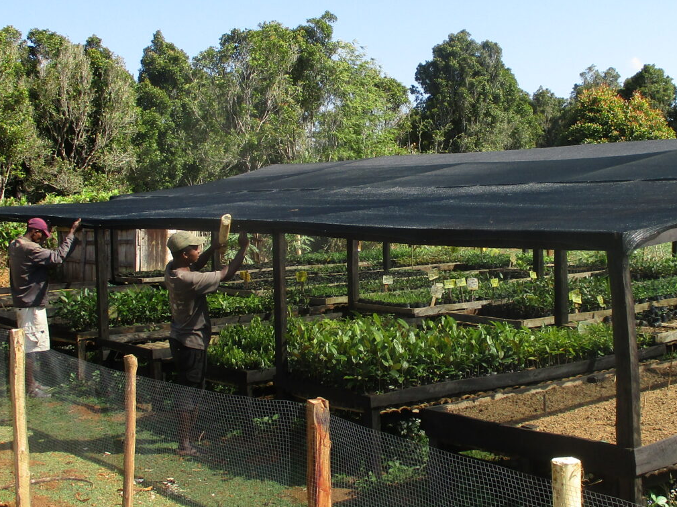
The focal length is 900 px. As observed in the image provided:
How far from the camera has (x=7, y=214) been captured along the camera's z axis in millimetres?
11604

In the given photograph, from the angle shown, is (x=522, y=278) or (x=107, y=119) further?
(x=107, y=119)

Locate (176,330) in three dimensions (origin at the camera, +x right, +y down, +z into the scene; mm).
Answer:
(-1416, 670, 8084)

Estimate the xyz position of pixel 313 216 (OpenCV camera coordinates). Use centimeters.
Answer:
(-22, -32, 794)

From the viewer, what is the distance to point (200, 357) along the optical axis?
318 inches

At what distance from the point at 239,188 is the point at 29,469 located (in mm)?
9096

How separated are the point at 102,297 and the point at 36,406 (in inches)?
74.1

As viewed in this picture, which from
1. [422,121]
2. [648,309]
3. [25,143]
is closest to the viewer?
[648,309]

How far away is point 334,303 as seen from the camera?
13276mm

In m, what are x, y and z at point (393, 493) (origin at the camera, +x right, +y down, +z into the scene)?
(0.37, 1.57, 5.99)

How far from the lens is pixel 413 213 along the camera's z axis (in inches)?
295

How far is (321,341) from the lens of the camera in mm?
7496

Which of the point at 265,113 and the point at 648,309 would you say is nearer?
the point at 648,309

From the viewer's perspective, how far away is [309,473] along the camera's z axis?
3.83 m

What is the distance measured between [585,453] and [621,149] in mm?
8289

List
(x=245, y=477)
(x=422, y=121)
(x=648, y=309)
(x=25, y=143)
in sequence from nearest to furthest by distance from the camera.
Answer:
(x=245, y=477) < (x=648, y=309) < (x=25, y=143) < (x=422, y=121)

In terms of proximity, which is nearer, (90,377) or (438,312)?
(90,377)

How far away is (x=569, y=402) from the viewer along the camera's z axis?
23.3 feet

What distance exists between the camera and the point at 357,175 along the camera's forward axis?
14.4 m

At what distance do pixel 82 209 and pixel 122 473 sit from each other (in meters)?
5.73

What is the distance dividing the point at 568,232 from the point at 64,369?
4.37m

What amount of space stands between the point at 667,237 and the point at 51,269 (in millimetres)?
6801

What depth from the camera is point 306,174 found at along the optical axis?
652 inches
